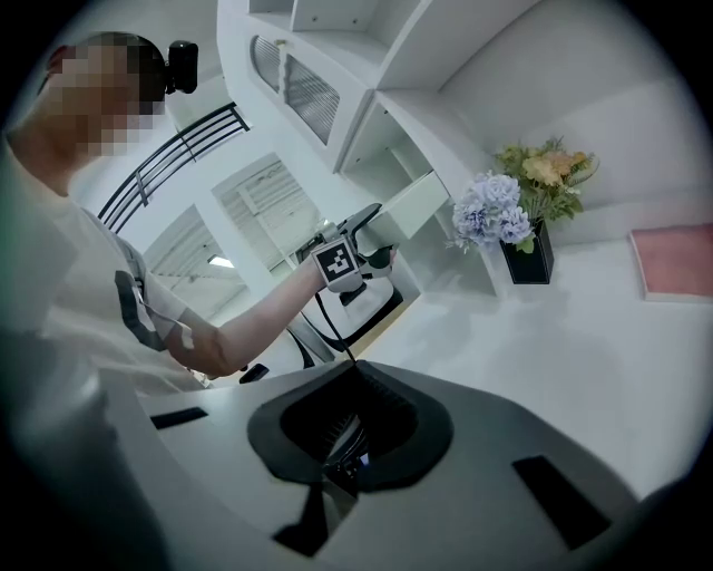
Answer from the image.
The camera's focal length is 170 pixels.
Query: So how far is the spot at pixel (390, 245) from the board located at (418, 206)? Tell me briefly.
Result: roughly 8.3 centimetres
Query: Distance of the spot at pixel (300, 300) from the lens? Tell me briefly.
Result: Close to 26.8 centimetres.
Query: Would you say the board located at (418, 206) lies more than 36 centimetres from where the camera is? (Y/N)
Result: N
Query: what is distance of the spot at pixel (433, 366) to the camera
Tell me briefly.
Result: Looks like 29.9 centimetres.
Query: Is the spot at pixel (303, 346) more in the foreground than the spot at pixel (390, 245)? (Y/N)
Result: N
